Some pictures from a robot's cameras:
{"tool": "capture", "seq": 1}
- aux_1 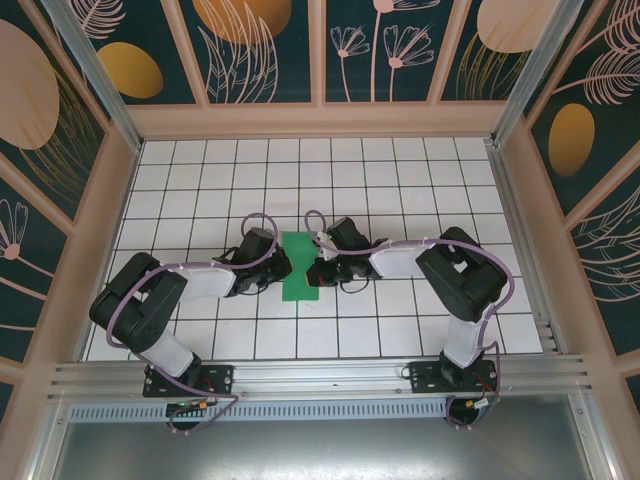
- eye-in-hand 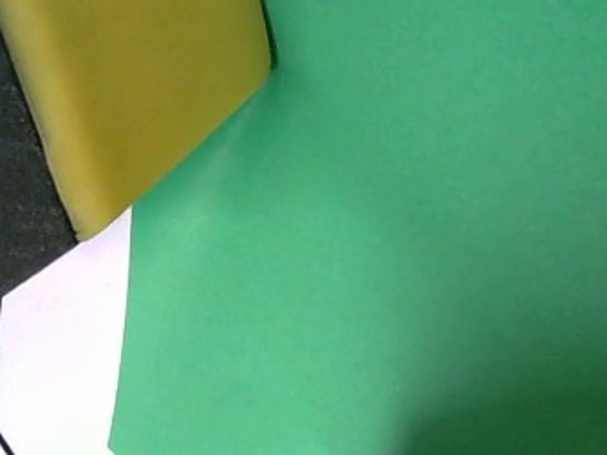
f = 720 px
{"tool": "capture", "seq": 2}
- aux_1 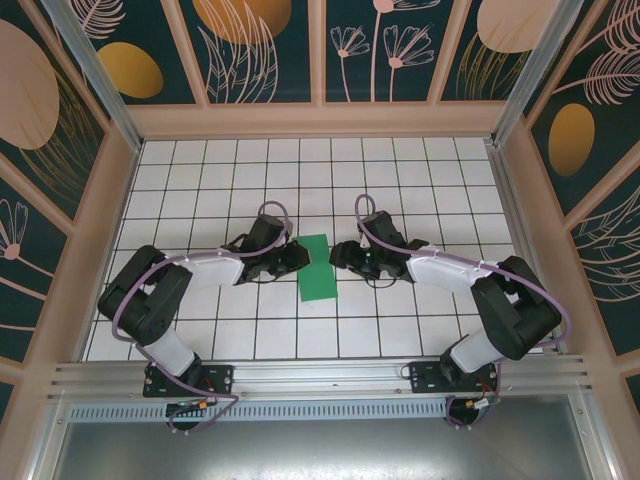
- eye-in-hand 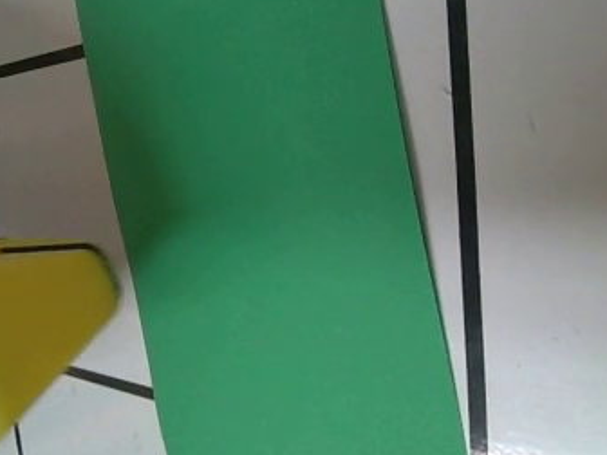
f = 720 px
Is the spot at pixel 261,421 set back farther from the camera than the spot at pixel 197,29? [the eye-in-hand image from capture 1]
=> Yes.
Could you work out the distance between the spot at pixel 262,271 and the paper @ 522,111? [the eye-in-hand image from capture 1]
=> Approx. 2.0 inches.
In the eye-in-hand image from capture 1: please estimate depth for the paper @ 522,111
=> Approx. 3.1 inches.
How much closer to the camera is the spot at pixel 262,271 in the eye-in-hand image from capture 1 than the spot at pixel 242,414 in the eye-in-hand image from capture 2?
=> 2.7 inches.
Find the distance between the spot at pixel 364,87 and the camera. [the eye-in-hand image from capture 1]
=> Approx. 3.8 inches.
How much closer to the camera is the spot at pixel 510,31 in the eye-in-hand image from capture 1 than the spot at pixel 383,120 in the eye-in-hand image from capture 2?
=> 2.4 inches.
